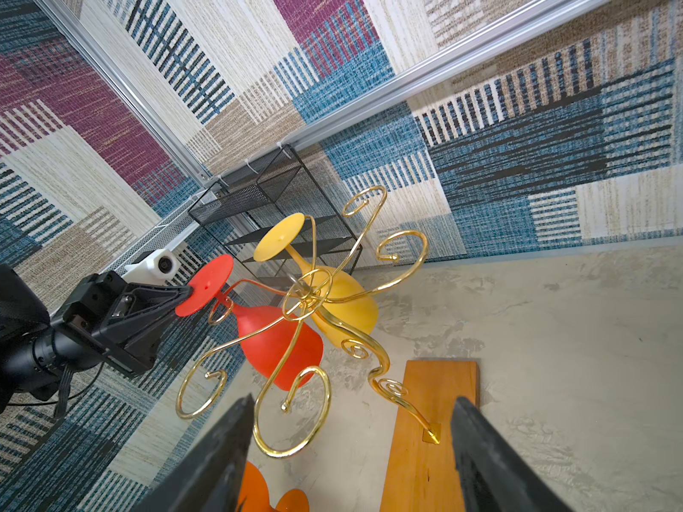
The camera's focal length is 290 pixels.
Q: From where this photo was taken, how far away is the surface at (369,176)?
A: ~63.8 centimetres
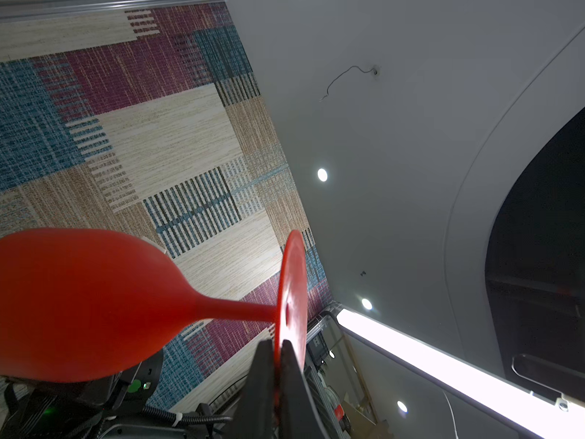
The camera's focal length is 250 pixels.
Q: From where this photo was taken, how far away is the surface at (286,312)?
A: ~9.7 centimetres
